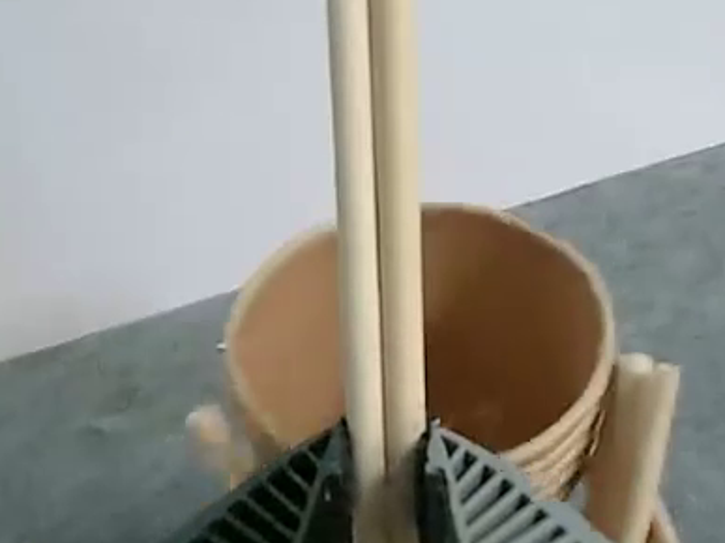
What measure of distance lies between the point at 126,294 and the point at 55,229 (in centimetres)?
5.1

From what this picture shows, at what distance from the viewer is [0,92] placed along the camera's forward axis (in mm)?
381

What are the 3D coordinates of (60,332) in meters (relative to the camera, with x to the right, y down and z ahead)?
(-0.157, 0.032, 0.450)

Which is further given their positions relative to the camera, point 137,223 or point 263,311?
point 137,223

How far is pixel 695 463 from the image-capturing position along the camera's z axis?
342mm

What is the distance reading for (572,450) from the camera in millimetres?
153

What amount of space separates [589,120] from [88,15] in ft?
0.885

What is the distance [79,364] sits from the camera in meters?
0.449

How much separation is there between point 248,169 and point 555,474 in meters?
0.310

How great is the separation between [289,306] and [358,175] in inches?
2.95

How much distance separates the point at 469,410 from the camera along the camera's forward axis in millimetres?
216

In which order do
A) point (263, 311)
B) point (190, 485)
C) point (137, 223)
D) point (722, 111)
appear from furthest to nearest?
point (722, 111) → point (137, 223) → point (190, 485) → point (263, 311)

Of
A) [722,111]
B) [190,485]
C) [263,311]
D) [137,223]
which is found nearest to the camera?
[263,311]

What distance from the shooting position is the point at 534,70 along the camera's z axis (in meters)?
0.457

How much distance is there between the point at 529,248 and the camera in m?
0.183

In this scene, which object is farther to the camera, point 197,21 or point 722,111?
point 722,111

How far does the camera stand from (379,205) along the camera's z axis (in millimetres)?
122

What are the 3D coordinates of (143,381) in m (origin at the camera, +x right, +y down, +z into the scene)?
(-0.110, 0.055, 0.431)

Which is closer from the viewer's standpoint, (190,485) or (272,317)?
(272,317)

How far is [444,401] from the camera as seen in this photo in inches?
8.59

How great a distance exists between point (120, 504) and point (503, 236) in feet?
0.820

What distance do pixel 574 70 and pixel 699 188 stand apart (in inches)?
4.50

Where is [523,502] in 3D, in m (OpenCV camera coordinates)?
(0.021, 0.030, 0.106)
